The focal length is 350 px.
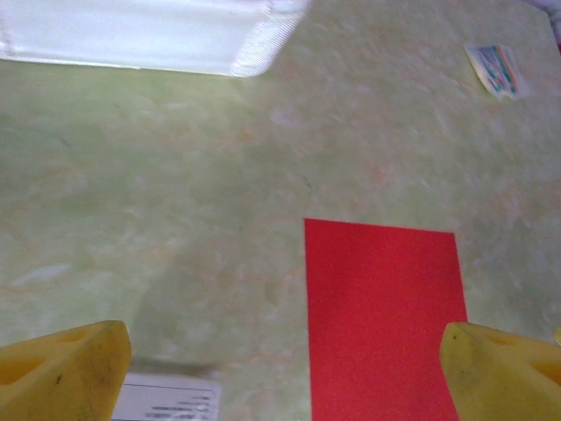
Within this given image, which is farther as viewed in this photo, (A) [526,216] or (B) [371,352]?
(A) [526,216]

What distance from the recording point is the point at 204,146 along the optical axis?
27.7cm

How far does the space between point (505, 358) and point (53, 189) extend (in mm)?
251

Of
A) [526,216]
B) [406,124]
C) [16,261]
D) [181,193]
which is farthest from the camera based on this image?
[526,216]

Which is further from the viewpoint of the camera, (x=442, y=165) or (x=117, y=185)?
(x=442, y=165)

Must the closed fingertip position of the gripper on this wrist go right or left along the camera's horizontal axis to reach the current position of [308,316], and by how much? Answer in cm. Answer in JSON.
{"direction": "right", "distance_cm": 2.1}

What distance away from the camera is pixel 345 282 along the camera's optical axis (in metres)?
0.306

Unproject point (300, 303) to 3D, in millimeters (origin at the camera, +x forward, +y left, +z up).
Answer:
(282, -16, -76)

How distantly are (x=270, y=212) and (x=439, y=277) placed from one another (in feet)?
0.662

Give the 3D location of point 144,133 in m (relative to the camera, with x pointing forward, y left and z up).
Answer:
(0.258, 0.102, 0.057)

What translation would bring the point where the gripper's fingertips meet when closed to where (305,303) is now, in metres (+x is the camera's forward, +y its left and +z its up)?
(0.188, -0.019, -0.047)

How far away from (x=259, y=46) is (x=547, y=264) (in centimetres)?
46.3

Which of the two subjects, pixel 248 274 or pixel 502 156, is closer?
pixel 248 274

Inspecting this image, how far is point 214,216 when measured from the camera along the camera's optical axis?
0.267m

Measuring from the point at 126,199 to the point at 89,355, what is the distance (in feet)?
0.595

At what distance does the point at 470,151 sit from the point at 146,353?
0.431 meters

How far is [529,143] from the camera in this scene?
1.688ft

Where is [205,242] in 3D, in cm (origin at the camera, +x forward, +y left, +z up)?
(25.9, 5.6, -2.4)

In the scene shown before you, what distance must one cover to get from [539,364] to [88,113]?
0.276 meters

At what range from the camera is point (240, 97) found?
304 millimetres

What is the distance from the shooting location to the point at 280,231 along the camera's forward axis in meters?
0.289

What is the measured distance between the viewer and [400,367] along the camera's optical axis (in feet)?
1.017

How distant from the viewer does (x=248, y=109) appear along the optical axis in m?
0.305

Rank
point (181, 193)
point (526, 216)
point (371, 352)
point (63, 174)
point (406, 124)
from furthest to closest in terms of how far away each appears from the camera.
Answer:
1. point (526, 216)
2. point (406, 124)
3. point (371, 352)
4. point (181, 193)
5. point (63, 174)

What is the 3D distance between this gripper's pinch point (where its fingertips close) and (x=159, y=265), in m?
0.169

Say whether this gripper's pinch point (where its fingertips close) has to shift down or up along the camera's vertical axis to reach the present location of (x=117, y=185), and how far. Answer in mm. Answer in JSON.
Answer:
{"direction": "up", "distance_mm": 47}

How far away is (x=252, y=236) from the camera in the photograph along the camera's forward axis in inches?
10.91
